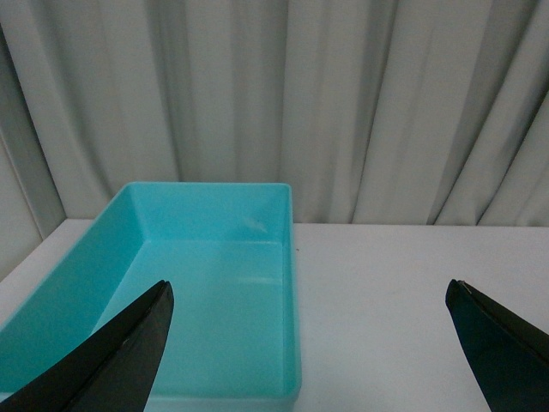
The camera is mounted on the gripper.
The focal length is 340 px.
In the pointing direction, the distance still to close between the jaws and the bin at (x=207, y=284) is 271 mm.
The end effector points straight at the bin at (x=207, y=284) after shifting 98 mm to the left and 245 mm down.
